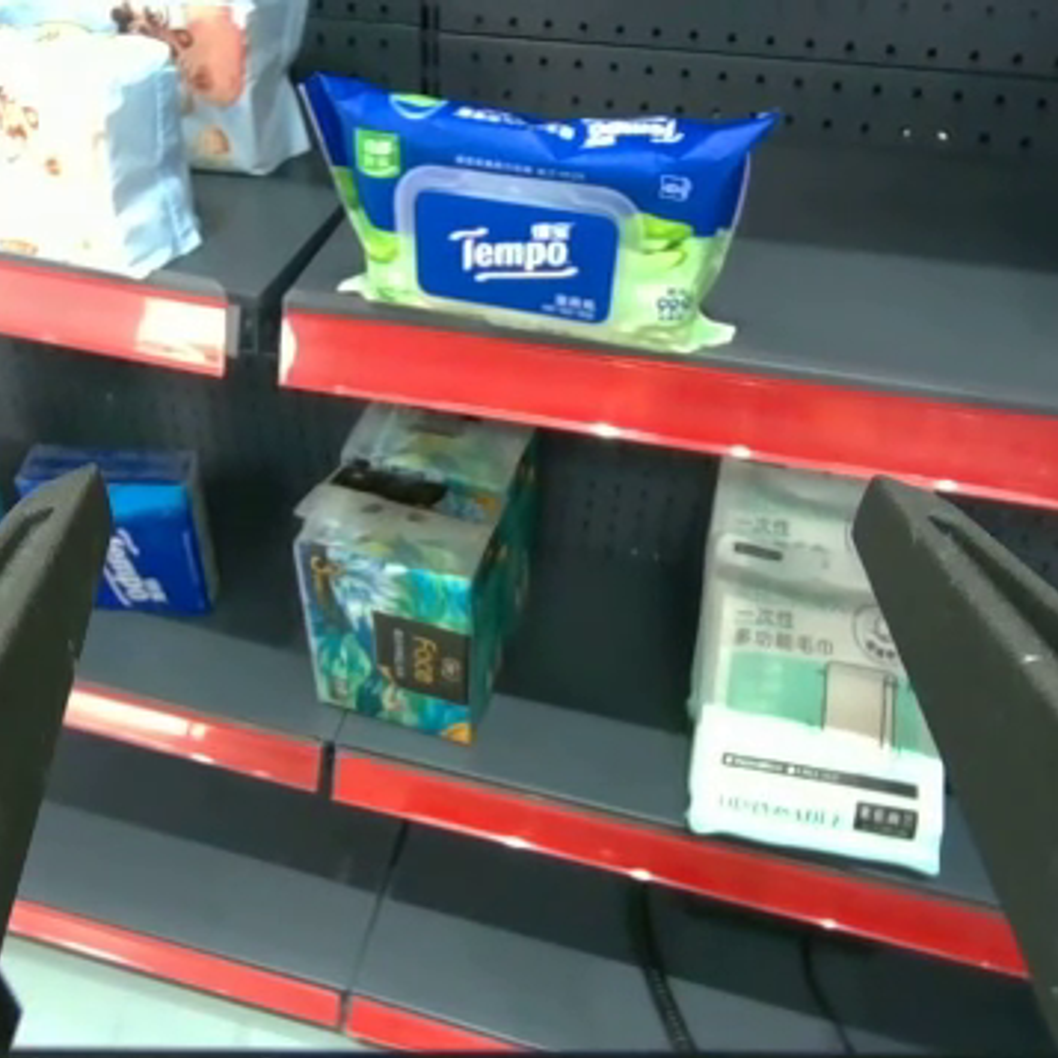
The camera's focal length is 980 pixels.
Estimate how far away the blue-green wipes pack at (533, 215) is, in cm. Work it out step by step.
Real size ≈ 18.3 cm
Endpoints: (341, 199), (734, 233)
Size in pixels = √((734 − 341)² + (233 − 199)²) = 394 px
Distance = focal length × real size / size in pixels = 980 × 18.3 / 394 = 45.5 cm
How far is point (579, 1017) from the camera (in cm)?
96.5
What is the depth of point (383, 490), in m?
0.698
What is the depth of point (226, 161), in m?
0.608
